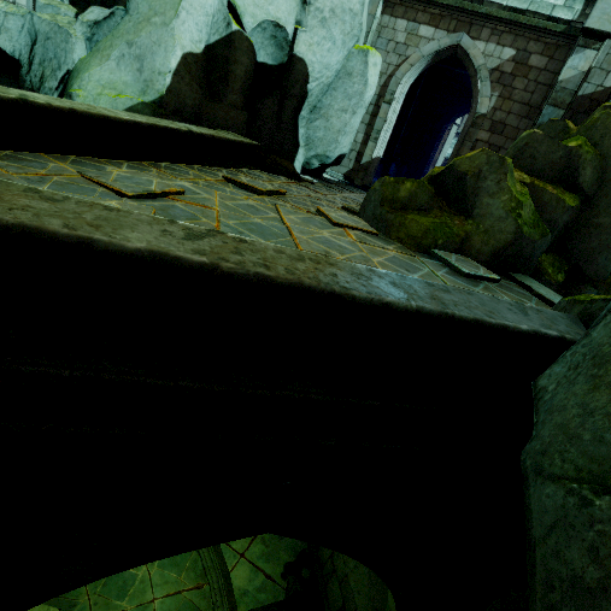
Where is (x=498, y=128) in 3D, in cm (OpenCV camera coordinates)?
(630, -578, 1253)

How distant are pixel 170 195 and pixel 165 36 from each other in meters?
5.32

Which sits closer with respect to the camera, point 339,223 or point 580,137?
point 339,223

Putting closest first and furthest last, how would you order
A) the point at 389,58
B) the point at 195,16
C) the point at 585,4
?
1. the point at 195,16
2. the point at 585,4
3. the point at 389,58

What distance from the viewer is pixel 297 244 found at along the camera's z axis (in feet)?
18.3

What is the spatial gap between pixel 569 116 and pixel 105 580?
17674 millimetres

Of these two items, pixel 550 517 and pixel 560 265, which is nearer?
pixel 550 517

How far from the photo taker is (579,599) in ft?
4.67

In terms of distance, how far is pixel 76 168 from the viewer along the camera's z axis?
576 centimetres

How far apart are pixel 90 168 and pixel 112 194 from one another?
1130 millimetres

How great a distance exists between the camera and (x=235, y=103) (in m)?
10.3

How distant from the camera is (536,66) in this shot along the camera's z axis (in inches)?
460

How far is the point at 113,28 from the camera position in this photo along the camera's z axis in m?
9.41

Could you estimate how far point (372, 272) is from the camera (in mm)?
3377

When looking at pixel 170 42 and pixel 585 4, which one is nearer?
pixel 170 42

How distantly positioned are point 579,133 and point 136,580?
48.9 ft

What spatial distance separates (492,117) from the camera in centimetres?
1253

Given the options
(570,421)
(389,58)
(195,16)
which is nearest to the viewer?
(570,421)

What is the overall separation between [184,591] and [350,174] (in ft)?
45.4

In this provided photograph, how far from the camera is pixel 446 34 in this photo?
12521 mm

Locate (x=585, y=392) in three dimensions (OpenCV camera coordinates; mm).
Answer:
(1520, 471, 2049)

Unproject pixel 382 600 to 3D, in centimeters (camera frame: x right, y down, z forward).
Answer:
(140, 533, 683)

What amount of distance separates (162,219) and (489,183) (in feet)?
24.7
